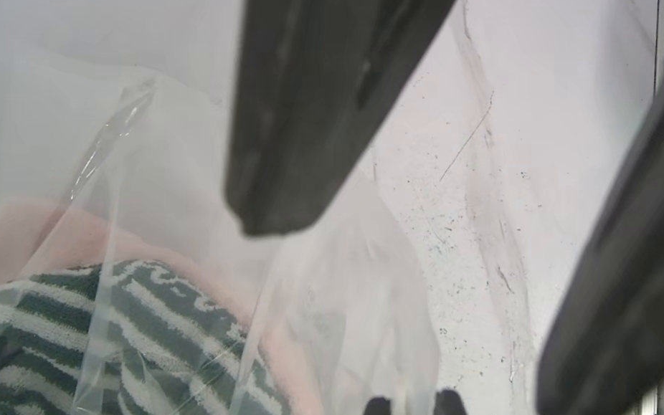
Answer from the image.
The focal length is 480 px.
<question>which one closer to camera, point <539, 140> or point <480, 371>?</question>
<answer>It's point <480, 371>.</answer>
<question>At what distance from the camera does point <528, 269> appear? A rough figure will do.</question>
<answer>Looks like 354 millimeters.</answer>
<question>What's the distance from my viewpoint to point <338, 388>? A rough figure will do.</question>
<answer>Estimated at 327 millimeters.</answer>
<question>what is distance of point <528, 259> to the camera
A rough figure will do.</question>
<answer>356 millimeters, roughly.</answer>
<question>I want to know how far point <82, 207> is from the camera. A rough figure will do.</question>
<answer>Roughly 372 millimeters.</answer>
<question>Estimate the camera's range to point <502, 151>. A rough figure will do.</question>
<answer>That's 384 millimeters.</answer>
